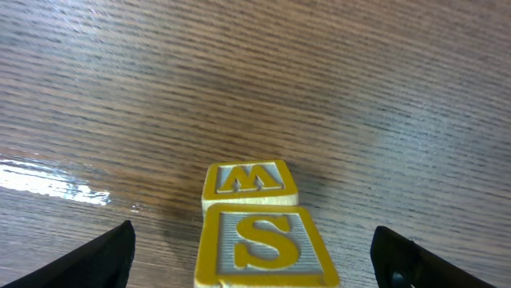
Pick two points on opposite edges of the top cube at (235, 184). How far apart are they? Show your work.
True size: about 3.0 cm
Endpoints: (204, 187), (293, 181)
Size in the image = sqrt((293 - 204)^2 + (187 - 181)^2) = 89 px
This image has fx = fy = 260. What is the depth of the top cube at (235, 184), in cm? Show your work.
Depth = focal length * true size / size in the image = 260 * 3.0 / 89 = 8.8 cm
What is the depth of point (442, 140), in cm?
10.8
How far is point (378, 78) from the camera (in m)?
0.10
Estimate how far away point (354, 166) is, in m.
0.11
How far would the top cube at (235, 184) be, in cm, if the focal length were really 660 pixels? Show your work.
Depth = focal length * true size / size in the image = 660 * 3.0 / 89 = 22.2 cm
